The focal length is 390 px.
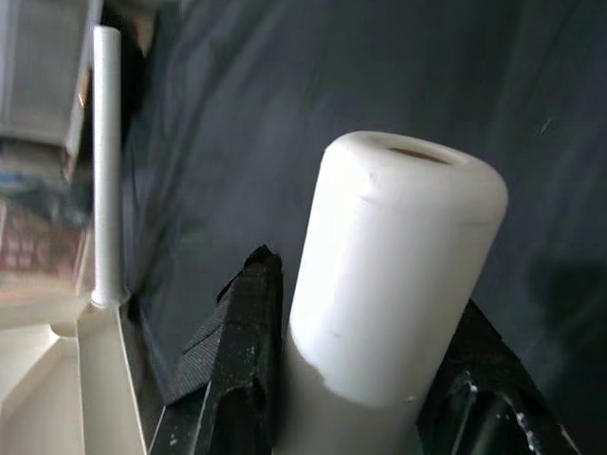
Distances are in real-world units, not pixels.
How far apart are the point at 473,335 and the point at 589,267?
0.05m

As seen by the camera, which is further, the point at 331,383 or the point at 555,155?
the point at 555,155

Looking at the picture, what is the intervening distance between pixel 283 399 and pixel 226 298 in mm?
22

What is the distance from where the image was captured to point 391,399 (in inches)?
2.49

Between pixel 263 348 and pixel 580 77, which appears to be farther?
pixel 580 77

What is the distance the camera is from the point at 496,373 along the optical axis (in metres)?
0.06

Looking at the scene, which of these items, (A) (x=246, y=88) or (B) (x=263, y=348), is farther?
(A) (x=246, y=88)

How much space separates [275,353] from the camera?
6.9cm

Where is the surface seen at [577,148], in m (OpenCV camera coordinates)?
(0.068, -0.018, 0.096)

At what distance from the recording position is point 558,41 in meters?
0.10

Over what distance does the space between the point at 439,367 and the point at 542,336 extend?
0.05m

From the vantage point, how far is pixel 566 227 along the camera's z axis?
0.10 m

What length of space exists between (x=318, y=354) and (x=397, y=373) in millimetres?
13

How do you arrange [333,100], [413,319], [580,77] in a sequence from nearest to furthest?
[413,319] < [580,77] < [333,100]

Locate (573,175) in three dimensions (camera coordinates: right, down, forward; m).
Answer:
(0.067, -0.011, 0.096)

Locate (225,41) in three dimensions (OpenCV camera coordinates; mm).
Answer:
(-57, -128, 271)

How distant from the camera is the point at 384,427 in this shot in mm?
65

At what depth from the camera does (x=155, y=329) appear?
0.33 m

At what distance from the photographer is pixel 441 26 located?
0.13m

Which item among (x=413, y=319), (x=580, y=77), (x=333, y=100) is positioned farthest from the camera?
(x=333, y=100)

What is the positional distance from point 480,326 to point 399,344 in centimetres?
1.8

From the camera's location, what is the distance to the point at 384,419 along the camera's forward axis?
0.212ft
